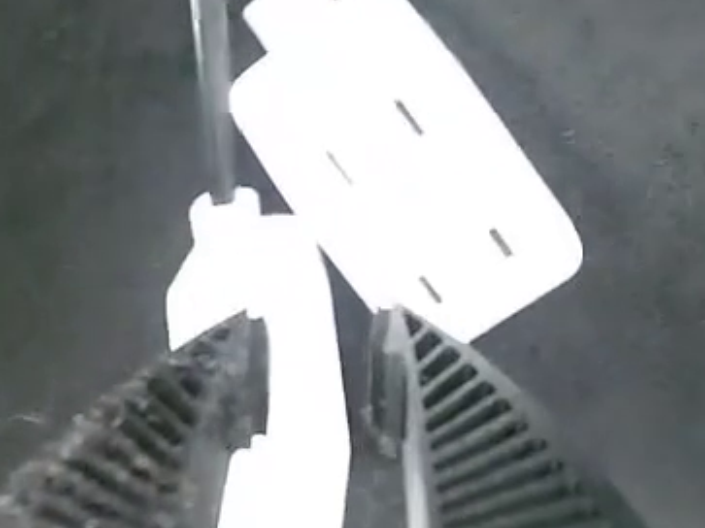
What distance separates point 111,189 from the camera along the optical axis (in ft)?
0.464

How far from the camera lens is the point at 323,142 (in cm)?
13.5

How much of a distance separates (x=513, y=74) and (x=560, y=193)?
21 millimetres

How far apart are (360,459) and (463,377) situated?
5.5cm

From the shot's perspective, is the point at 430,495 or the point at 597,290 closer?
the point at 430,495

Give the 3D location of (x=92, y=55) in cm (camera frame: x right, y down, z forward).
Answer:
(-4.0, -3.2, 13.2)

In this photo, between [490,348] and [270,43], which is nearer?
[270,43]

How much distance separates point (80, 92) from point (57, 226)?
0.076 feet

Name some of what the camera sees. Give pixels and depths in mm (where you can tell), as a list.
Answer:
- white outlet block (402, 169): 136 mm
- white two-prong plug (276, 393)

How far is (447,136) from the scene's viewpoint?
134 millimetres

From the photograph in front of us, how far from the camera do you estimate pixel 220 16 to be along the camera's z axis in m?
0.127

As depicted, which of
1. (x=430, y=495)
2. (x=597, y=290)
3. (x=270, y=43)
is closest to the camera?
(x=430, y=495)

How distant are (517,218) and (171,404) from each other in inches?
2.41

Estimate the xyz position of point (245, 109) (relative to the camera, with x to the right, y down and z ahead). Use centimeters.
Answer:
(-1.6, -2.4, 13.3)

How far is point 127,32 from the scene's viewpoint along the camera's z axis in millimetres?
131

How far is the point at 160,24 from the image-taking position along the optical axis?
13.1cm

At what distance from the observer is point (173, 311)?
14.8 cm

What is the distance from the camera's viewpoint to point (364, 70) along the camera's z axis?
5.13 inches
